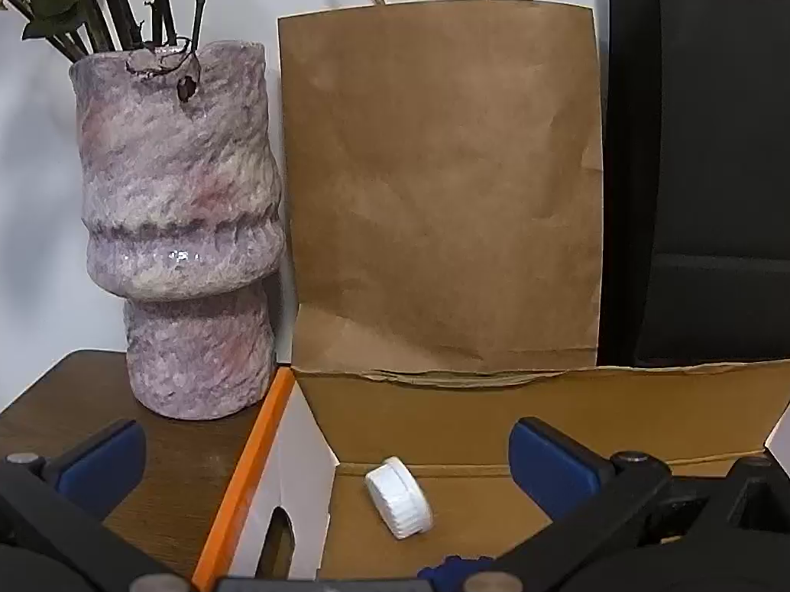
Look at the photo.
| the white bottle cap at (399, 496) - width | 2.5 centimeters |
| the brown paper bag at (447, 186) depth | 34.0 centimeters |
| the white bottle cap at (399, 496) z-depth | 26.5 centimeters |
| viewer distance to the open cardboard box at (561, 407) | 29.2 centimeters |
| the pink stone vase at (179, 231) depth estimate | 32.0 centimeters |
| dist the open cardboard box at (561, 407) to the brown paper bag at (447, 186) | 14.8 centimeters |
